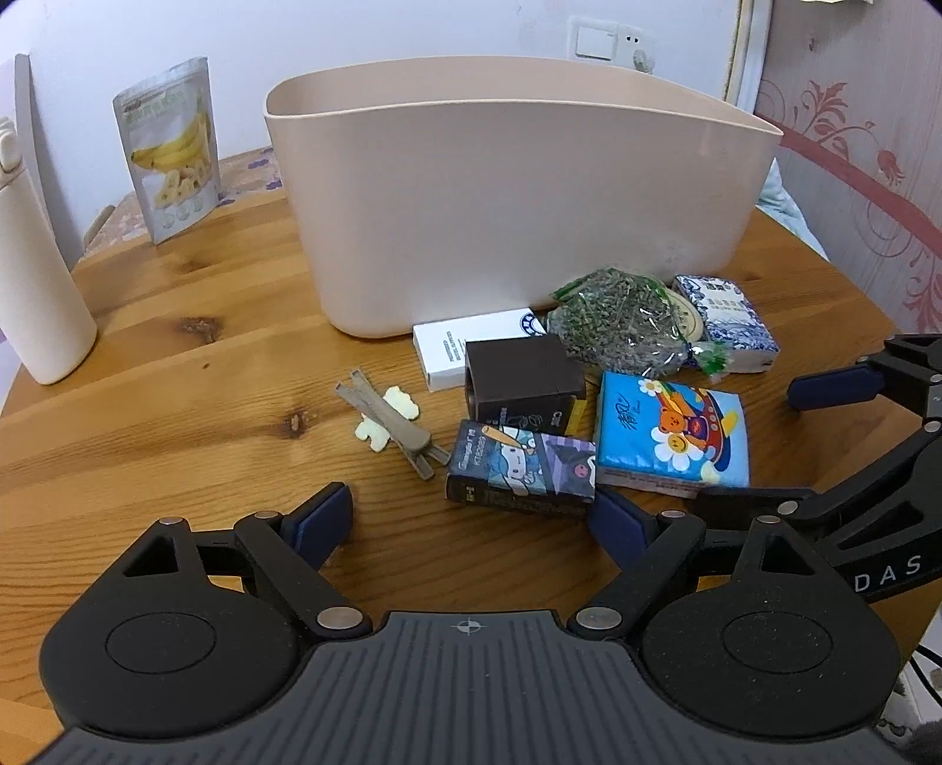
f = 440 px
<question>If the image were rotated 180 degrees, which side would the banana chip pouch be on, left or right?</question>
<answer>Right</answer>
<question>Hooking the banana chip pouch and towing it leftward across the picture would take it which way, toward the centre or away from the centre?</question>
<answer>Away from the centre</answer>
